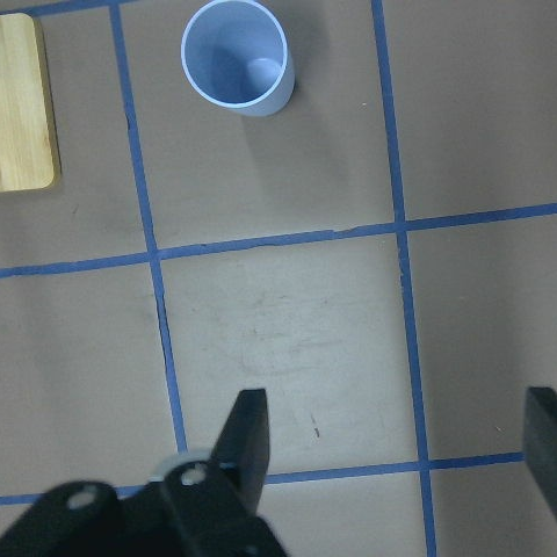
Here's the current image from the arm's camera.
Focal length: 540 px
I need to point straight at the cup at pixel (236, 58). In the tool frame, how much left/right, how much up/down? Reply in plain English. Aligning the claw with the cup at pixel (236, 58) in gripper coordinates takes 12.7 cm left and 16.1 cm up.
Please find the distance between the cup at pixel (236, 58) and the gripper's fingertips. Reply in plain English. Straight-line range from the fingertips to the cup at pixel (236, 58): 41.1 cm.
